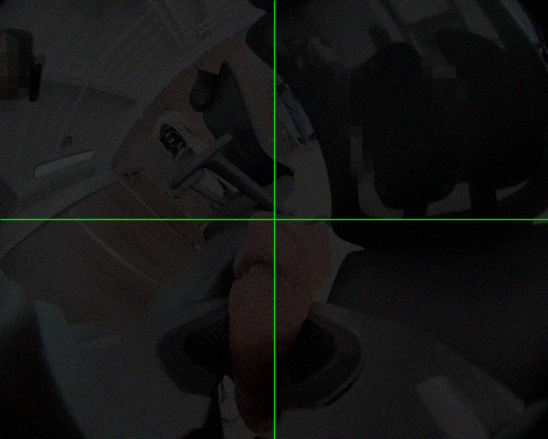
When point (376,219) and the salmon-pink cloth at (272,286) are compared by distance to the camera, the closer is the salmon-pink cloth at (272,286).
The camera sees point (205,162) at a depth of three hundred eighty-six millimetres.
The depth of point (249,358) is sixty millimetres.
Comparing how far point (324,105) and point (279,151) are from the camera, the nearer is point (324,105).
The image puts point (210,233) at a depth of seven hundred thirty-five millimetres.
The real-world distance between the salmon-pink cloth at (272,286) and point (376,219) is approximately two hundred forty-one millimetres.
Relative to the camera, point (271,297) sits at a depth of sixty-four millimetres.
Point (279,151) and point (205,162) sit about two thousand five hundred forty-two millimetres from each other.
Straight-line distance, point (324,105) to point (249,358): three hundred one millimetres.
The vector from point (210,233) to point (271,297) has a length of seven hundred forty-nine millimetres.
